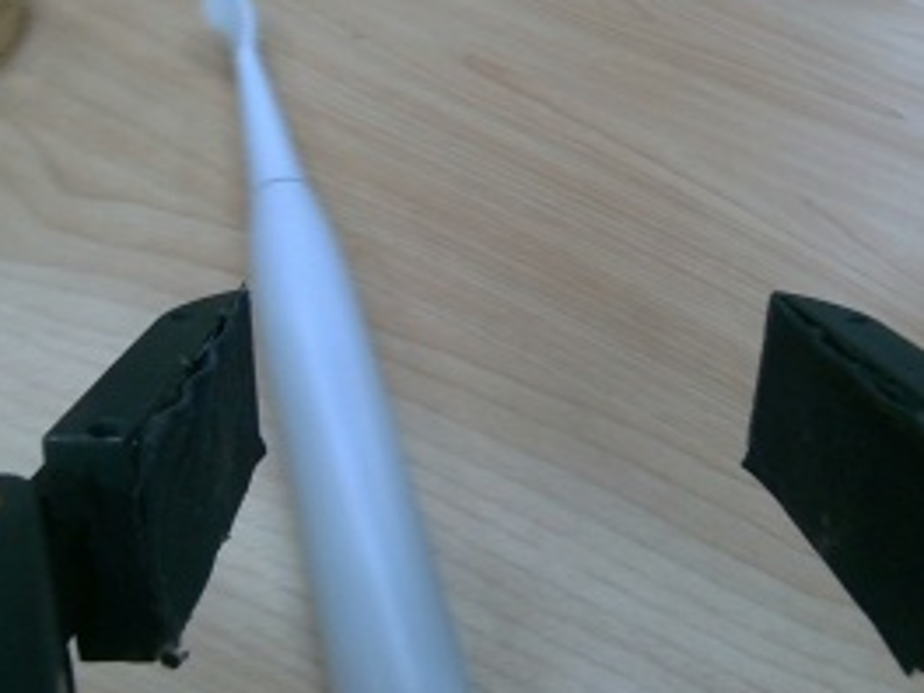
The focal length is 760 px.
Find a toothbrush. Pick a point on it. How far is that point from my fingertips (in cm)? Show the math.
Where the fingertips would meet: at (500, 334), depth ≈ 11.2 cm
Toothbrush: at (397, 670), depth ≈ 14.0 cm
Forward = object depth - fingertip depth = 14.0 - 11.2 = 2.8 cm
Right of the fingertips ≈ -1.7 cm
Down from the fingertips ≈ 6.4 cm
Distance = √(forward² + right² + down²) = √(2.8² + (-1.7)² + 6.4²) = 7.2 cm
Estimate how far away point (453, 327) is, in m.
0.197
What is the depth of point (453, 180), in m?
0.222
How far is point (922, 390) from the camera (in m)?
0.072
